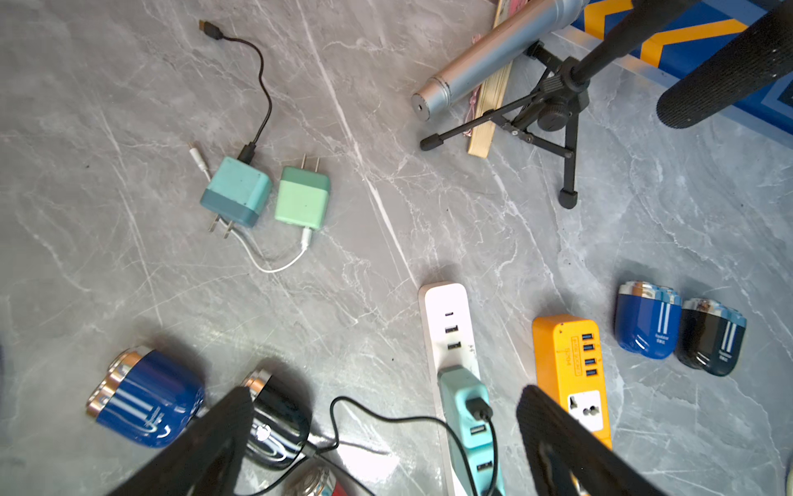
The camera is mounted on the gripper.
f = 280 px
Question: Based on this wrist cam shot, is the white power strip at 442,296 left of where the TCP is now? Return a boolean.
Answer: false

Question: Along the hand's own axes, what displacement gets it to the green adapter at 304,188? A rough figure will do. Use a full sentence.
Answer: I can touch the green adapter at 304,188 with my fingertips by moving 3 inches to the left, 1 inch up and 7 inches forward.

Question: Depth to the white power strip at 442,296, please. A rough figure will do. Use a full sentence.
Answer: The range from the camera to the white power strip at 442,296 is 10 inches.

